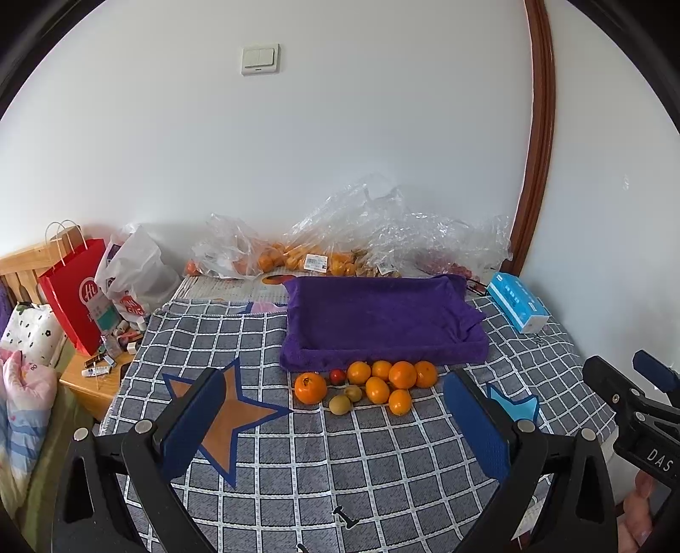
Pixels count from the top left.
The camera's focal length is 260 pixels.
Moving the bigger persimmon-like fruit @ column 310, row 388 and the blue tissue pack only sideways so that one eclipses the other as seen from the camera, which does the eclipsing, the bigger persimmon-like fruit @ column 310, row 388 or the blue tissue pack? the bigger persimmon-like fruit
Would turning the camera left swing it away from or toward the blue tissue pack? away from
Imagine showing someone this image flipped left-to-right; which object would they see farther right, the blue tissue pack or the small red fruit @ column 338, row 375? the small red fruit
